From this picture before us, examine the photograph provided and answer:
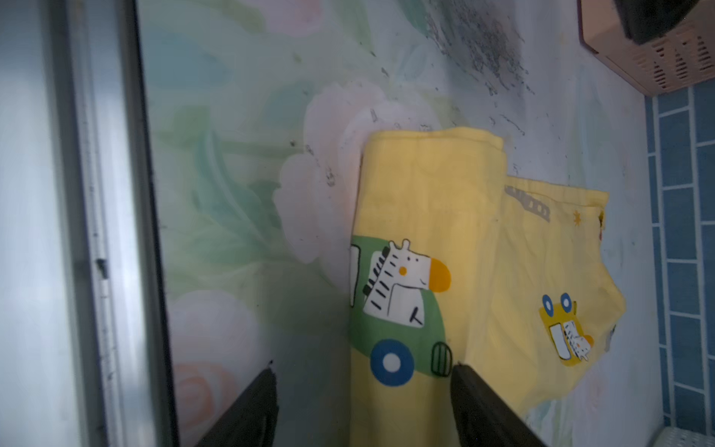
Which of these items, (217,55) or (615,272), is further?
(615,272)

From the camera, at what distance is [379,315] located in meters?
0.116

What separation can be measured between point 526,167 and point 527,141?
0.082 ft

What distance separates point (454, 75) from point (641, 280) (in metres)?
0.519

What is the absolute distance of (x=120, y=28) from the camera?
9.6cm

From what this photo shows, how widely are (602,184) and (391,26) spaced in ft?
1.223

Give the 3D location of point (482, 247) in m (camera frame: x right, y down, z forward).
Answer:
(0.058, 0.011, 0.118)

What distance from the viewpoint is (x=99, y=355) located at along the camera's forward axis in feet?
0.287

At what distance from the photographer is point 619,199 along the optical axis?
1.270 ft

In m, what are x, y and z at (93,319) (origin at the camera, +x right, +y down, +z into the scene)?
(-0.092, 0.031, 0.087)

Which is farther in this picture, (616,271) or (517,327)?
(616,271)

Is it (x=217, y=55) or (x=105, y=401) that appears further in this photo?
(x=217, y=55)

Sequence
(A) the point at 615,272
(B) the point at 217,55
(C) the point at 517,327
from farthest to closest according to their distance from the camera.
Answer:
(A) the point at 615,272, (C) the point at 517,327, (B) the point at 217,55

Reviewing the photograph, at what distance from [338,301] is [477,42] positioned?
0.715ft

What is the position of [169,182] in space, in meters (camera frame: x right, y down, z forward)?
(-0.074, -0.015, 0.100)

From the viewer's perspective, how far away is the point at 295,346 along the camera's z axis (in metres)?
0.121

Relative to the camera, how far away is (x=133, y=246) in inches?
3.70

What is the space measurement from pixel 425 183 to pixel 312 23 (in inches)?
3.82

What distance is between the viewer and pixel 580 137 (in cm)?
31.5

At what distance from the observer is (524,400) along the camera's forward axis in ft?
0.617

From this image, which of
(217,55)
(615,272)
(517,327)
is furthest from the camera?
(615,272)

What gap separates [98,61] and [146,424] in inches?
4.88

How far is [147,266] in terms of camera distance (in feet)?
0.314
